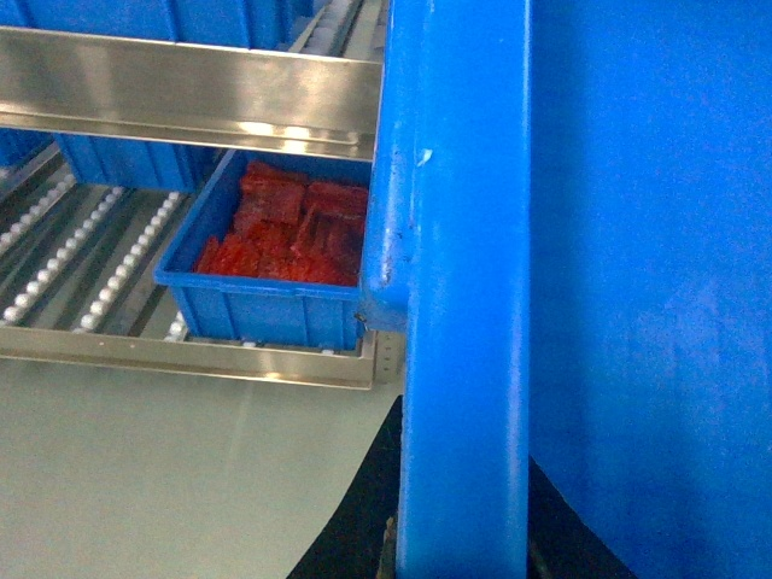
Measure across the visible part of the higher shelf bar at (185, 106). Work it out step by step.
Physical span ≈ 9.6 cm
Endpoints: (182, 142), (191, 43)
Apparent span = √((191 - 182)² + (142 - 43)²) = 99 px
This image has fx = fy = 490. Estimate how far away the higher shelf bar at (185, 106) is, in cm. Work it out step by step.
Distance = focal length × physical span / apparent span = 490 × 9.6 / 99 = 47.5 cm
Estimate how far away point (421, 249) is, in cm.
6.5
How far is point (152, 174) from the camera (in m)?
1.214
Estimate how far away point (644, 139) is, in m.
0.237
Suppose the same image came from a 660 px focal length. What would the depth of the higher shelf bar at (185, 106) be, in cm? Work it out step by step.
Distance = focal length × physical span / apparent span = 660 × 9.6 / 99 = 64.0 cm
